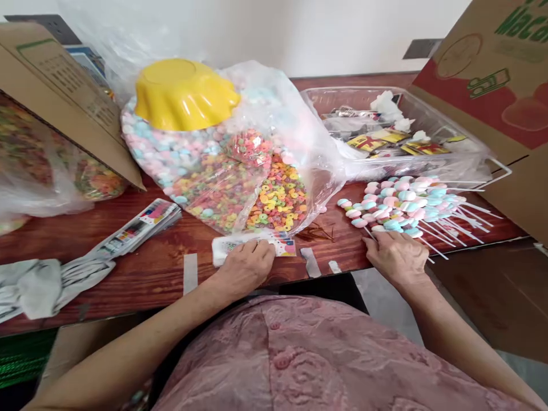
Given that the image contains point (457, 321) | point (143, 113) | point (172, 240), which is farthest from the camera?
point (143, 113)

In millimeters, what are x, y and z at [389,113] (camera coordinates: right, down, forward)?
(374, -389, 575)

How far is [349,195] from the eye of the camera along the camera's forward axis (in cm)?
45.9

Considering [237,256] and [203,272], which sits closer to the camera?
[237,256]

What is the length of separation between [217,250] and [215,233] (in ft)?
0.160

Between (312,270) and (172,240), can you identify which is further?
(172,240)

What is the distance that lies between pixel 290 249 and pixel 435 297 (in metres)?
0.243

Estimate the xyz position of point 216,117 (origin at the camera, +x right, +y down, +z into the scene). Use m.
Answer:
(-0.131, -0.263, 0.413)

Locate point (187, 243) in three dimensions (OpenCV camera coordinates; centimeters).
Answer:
(-18.0, 10.6, 37.8)

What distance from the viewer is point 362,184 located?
0.484m

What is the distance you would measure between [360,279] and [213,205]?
908 mm

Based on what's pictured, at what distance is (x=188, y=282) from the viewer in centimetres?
33.2

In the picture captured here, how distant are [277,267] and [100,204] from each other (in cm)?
47.7

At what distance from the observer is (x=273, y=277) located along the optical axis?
33.4 cm

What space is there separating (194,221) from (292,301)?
290 mm

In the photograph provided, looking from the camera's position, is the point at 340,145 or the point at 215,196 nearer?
the point at 215,196

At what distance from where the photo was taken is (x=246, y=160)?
39.6cm

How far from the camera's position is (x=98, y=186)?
0.400 metres

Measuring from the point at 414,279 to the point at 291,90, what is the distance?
60.6 cm

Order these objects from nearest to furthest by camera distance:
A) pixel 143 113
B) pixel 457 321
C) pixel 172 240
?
pixel 457 321
pixel 172 240
pixel 143 113

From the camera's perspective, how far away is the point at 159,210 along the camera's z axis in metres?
0.400

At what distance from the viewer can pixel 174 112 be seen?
39.6cm

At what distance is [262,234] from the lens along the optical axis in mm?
382
